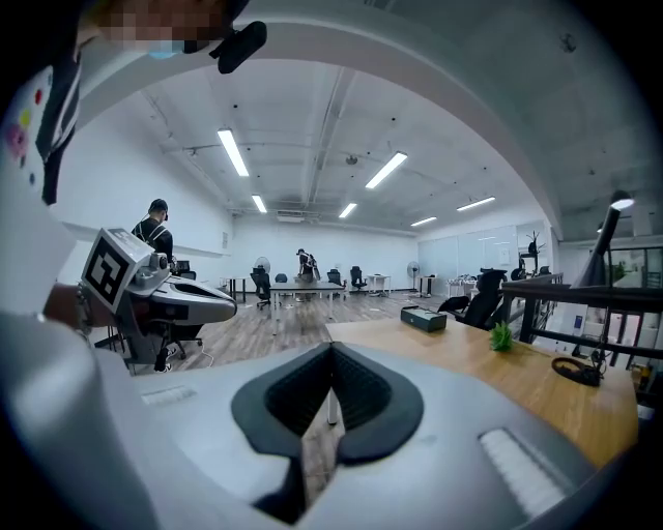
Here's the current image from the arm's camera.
<question>which of the spot at (338, 157) and the spot at (345, 214) does the camera see from farther away</question>
<answer>spot at (345, 214)</answer>
<question>What distance separates the spot at (401, 306) from the camera? In meters, please. Roughly is fine. Number only.</question>
<answer>4.3</answer>
<question>How far off is the spot at (452, 199) from whoever took this picture? In meters, please. Roughly is fine. Number only.</question>
<answer>4.8</answer>
<question>Along the viewing direction, how far away is the spot at (282, 183)? In meters, please. Roughly is fine. Number only.</question>
<answer>4.1</answer>
<question>In this picture, how far from the camera is the spot at (210, 339)? In meters, please. Roughly is fine. Number only.</question>
<answer>2.0</answer>
<question>Where along the depth axis is the spot at (271, 154), counting from the camera? In meters, please. Roughly is fine. Number only.</question>
<answer>2.9</answer>
<question>What's the as-the-crow-flies distance from the spot at (210, 339) to the spot at (338, 157)? In meters, please. Roughly is fine. Number only.</question>
<answer>4.5</answer>
